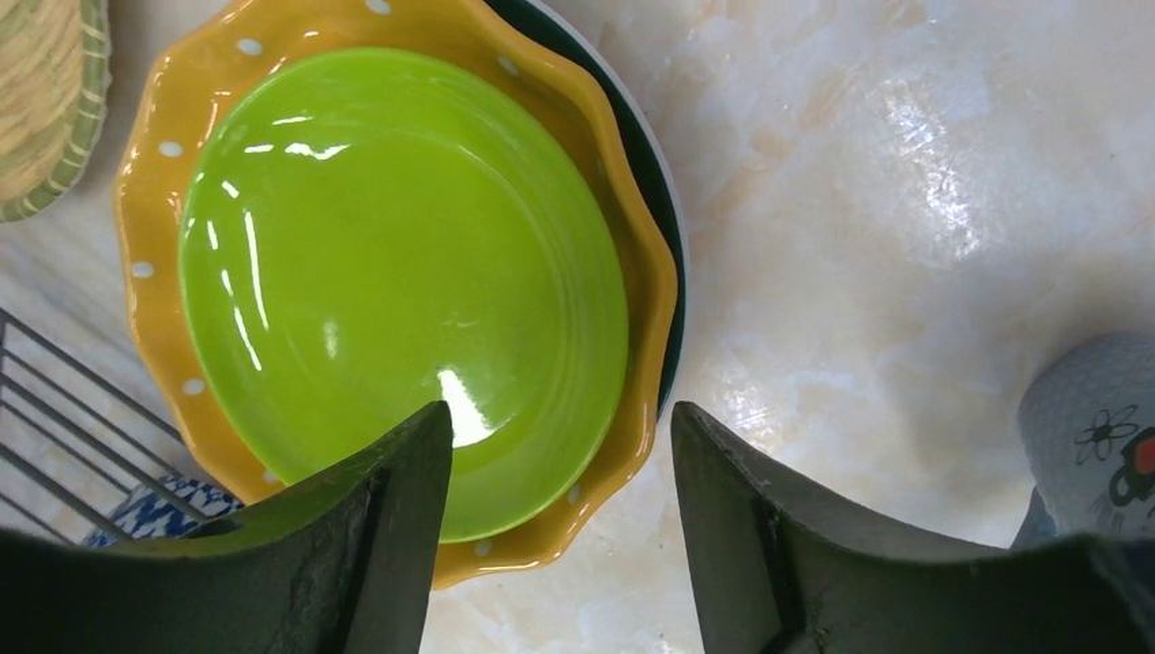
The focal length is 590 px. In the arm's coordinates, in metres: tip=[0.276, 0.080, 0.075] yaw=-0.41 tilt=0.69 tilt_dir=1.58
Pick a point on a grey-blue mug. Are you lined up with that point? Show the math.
Grey-blue mug: pixel (1097, 429)
Spot straight below the gripper: (582, 390)
Offset right in the image ≈ 0.119 m
Offset up in the image ≈ 0.006 m, after correcting for the viewing angle (in raw pixels, the point is below the landing spot)
Image right, in the arm's axes = (cos(yaw), sin(yaw)) = (cos(-0.41), sin(-0.41)) = (0.917, -0.399)
Image up, in the arm's axes = (-sin(yaw), cos(yaw)) = (0.399, 0.917)
Move = offset right × image right + offset up × image up = 0.119 × (0.917, -0.399) + 0.006 × (0.399, 0.917) = (0.112, -0.042) m
Target = tip + move = (0.276, 0.080) + (0.112, -0.042) = (0.388, 0.038) m
Length of the move = √(0.112² + (-0.042)²) = 0.120 m
Lined up (within 0.02 m)? 0.120 ≥ 0.02, so no
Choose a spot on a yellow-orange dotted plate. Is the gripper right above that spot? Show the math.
Yellow-orange dotted plate: pixel (640, 314)
Spot straight below the gripper: (582, 390)
Offset right in the image ≈ 0.015 m
Offset up in the image ≈ 0.022 m
Image right, in the arm's axes = (cos(yaw), sin(yaw)) = (cos(-0.41), sin(-0.41)) = (0.917, -0.399)
Image up, in the arm's axes = (-sin(yaw), cos(yaw)) = (0.399, 0.917)
Move = offset right × image right + offset up × image up = 0.015 × (0.917, -0.399) + 0.022 × (0.399, 0.917) = (0.023, 0.014) m
Target = tip + move = (0.276, 0.080) + (0.023, 0.014) = (0.299, 0.094) m
Length of the move = √(0.023² + 0.014²) = 0.027 m
Lined up (within 0.02 m)? 0.027 ≥ 0.02, so no
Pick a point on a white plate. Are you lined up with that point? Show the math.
White plate: pixel (673, 205)
Spot straight below the gripper: (582, 390)
Offset right in the image ≈ 0.021 m
Offset up in the image ≈ 0.050 m
Image right, in the arm's axes = (cos(yaw), sin(yaw)) = (cos(-0.41), sin(-0.41)) = (0.917, -0.399)
Image up, in the arm's axes = (-sin(yaw), cos(yaw)) = (0.399, 0.917)
Move = offset right × image right + offset up × image up = 0.021 × (0.917, -0.399) + 0.050 × (0.399, 0.917) = (0.039, 0.037) m
Target = tip + move = (0.276, 0.080) + (0.039, 0.037) = (0.315, 0.117) m
Length of the move = √(0.039² + 0.037²) = 0.054 m
Lined up (within 0.02 m)? 0.054 ≥ 0.02, so no
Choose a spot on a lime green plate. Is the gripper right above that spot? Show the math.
Lime green plate: pixel (395, 273)
Spot straight below the gripper: (582, 390)
Offset right in the image ≈ -0.065 m
Offset up in the image ≈ 0.029 m
Image right, in the arm's axes = (cos(yaw), sin(yaw)) = (cos(-0.41), sin(-0.41)) = (0.917, -0.399)
Image up, in the arm's axes = (-sin(yaw), cos(yaw)) = (0.399, 0.917)
Move = offset right × image right + offset up × image up = -0.065 × (0.917, -0.399) + 0.029 × (0.399, 0.917) = (-0.048, 0.053) m
Target = tip + move = (0.276, 0.080) + (-0.048, 0.053) = (0.228, 0.133) m
Length of the move = √((-0.048)² + 0.053²) = 0.072 m
Lined up (within 0.02 m)? 0.072 ≥ 0.02, so no
